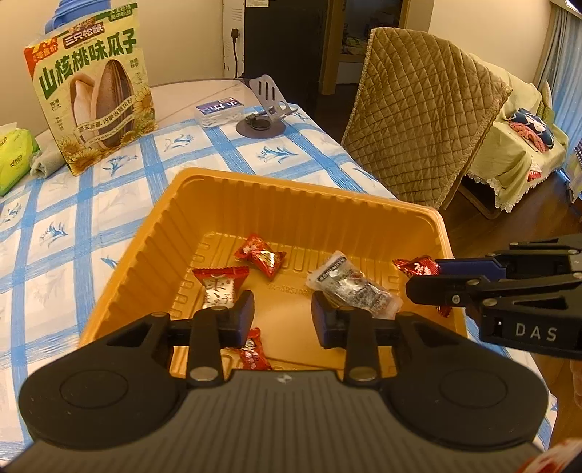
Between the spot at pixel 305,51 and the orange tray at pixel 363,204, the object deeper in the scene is the spot at pixel 305,51.
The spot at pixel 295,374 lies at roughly 6.0 cm from the camera.
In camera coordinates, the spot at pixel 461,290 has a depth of 12.6 cm.
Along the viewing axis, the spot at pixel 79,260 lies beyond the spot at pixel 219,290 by 4.0 cm.
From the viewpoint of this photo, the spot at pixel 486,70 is 41.4 cm away.
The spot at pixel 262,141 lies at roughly 42.5 cm from the camera.
